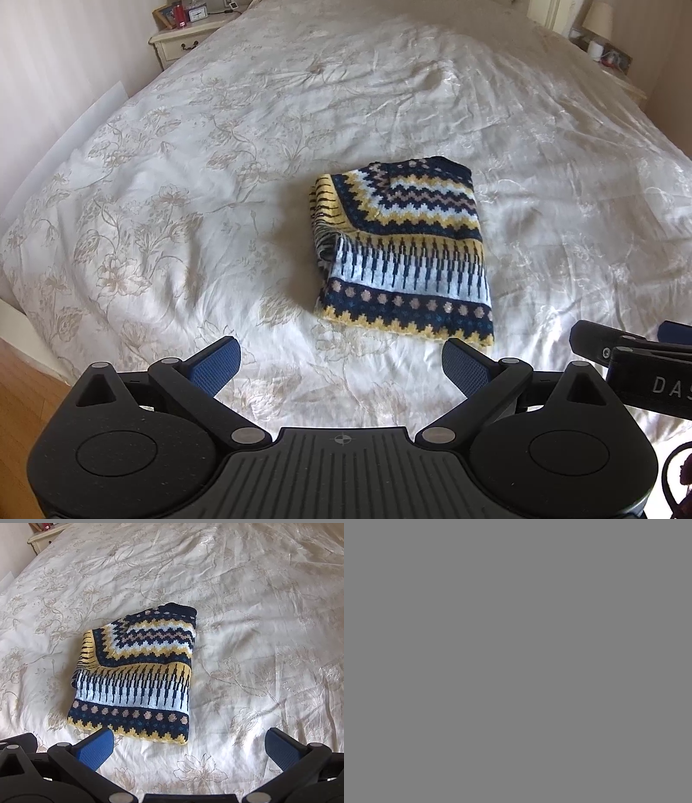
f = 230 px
Operator: Can you estimate how far pixel <212, 631> is from pixel <127, 660> (metres)? Tell me briefly.
Robot: Around 0.174 m, point to point.
Operator: Can you estimate how far pixel <149, 773> is from pixel <205, 572> (metres)? Tell me briefly.
Robot: Around 0.490 m, point to point.
Operator: Can you estimate how far pixel <109, 667> is from pixel <25, 553> (metres)? Tell me briefly.
Robot: Around 1.898 m, point to point.
Operator: What's the depth of pixel <205, 572> in this frame (metres)? Tell me briefly.
Robot: Its depth is about 0.575 m.
Operator: Who is nearer to the camera, pixel <109, 667> or pixel <25, 553>? Tell me briefly.
Robot: Pixel <109, 667> is the nearer one.
Operator: i need the depth for pixel <212, 631>
(Unit: metres) Tell me briefly.
Robot: Maybe 0.451 m.
Operator: distance camera pixel <149, 773>
(Unit: metres) Tell me briefly.
Robot: I'd say 0.322 m.
